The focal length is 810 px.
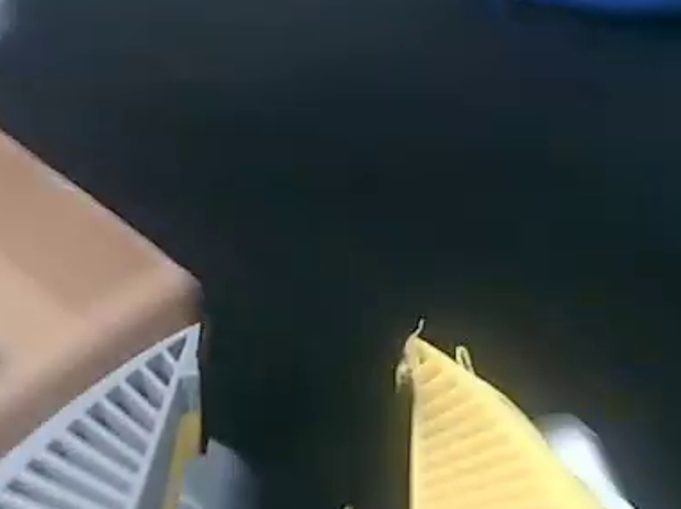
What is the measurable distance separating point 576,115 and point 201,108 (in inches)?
6.68

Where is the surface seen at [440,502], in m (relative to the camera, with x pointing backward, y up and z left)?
(-0.098, -0.029, -0.012)

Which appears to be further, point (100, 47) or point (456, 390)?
point (100, 47)

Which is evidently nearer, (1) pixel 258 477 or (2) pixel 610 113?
(1) pixel 258 477

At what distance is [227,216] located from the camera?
0.985ft

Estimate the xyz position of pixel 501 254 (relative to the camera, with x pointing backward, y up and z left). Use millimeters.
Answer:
(-298, 0, -58)

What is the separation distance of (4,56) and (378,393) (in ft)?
0.829

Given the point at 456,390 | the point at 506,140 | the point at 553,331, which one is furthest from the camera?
the point at 506,140

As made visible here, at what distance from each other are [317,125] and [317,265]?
3.45 inches

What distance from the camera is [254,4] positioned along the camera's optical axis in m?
0.431

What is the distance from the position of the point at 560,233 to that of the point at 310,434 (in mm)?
133

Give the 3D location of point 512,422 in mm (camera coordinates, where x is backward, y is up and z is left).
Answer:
(-110, -22, -23)

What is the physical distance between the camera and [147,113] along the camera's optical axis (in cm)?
34.7

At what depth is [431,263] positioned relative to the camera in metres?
0.292

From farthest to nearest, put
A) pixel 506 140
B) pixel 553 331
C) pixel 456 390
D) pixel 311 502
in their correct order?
pixel 506 140 → pixel 553 331 → pixel 311 502 → pixel 456 390

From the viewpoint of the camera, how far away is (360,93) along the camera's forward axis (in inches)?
14.67

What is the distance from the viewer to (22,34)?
1.281ft

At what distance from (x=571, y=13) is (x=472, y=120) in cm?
13.1

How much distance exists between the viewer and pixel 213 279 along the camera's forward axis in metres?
0.275

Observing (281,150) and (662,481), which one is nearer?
(662,481)

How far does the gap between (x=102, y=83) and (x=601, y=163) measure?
0.222 meters

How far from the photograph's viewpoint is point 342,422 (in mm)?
237

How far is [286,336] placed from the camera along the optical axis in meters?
0.260
